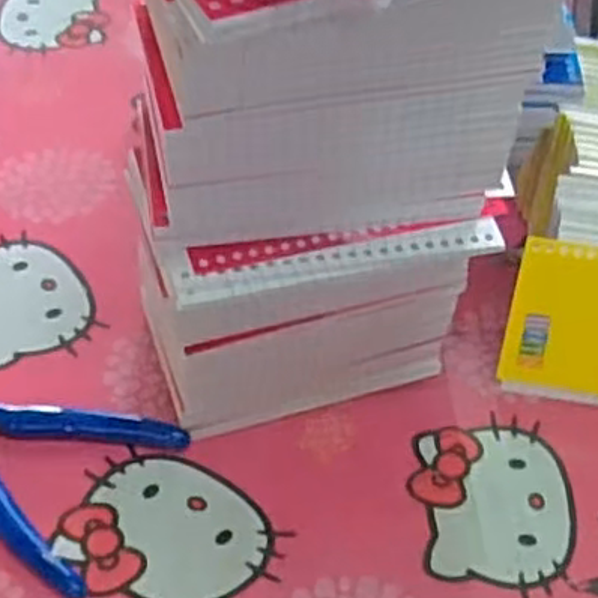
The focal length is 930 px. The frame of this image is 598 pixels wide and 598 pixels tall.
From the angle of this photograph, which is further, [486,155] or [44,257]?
[44,257]

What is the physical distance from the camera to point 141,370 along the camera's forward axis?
46.8 cm

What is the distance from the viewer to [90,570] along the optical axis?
401 millimetres

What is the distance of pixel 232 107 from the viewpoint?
0.309 metres

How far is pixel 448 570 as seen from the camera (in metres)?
0.403

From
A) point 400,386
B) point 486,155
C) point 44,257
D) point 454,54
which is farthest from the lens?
point 44,257

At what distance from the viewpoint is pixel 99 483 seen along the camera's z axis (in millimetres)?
427

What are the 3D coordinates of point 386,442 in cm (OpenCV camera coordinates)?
(4.2, 6.9, 44.4)

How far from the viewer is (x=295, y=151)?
0.332 metres

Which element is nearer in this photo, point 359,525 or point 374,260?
point 374,260

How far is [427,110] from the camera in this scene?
33.1 cm

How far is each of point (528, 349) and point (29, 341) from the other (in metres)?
0.248

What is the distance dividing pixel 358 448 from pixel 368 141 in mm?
166

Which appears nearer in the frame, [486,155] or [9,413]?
[486,155]

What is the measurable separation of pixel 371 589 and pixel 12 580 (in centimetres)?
14.9

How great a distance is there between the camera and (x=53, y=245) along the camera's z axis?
51.9cm

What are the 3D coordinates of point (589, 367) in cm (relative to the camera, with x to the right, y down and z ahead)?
(14.3, 3.4, 44.6)

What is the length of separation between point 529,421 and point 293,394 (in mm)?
117

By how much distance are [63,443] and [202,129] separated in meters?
0.191

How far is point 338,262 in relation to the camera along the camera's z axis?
0.359 meters

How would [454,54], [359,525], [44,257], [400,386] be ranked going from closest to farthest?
1. [454,54]
2. [359,525]
3. [400,386]
4. [44,257]

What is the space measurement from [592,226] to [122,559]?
0.859 feet

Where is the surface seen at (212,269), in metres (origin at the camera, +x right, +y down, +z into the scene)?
(-0.032, -0.011, 0.353)
